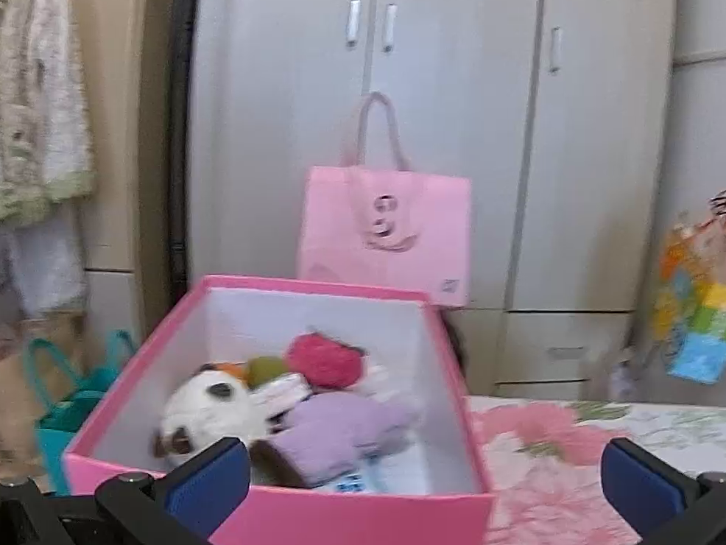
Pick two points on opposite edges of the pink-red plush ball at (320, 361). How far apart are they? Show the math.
Physical size ~ 6.4 cm
Edges: (287, 348), (361, 378)
Size in the image = sqrt((361 - 287)**2 + (378 - 348)**2) = 80 px
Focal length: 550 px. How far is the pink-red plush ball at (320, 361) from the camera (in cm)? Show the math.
Depth = focal length * physical size / size in the image = 550 * 6.4 / 80 = 44.0 cm
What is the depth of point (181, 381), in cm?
40.5
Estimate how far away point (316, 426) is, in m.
0.370
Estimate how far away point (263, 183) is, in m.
1.050
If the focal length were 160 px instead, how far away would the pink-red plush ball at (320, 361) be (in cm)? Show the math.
Depth = focal length * physical size / size in the image = 160 * 6.4 / 80 = 12.8 cm
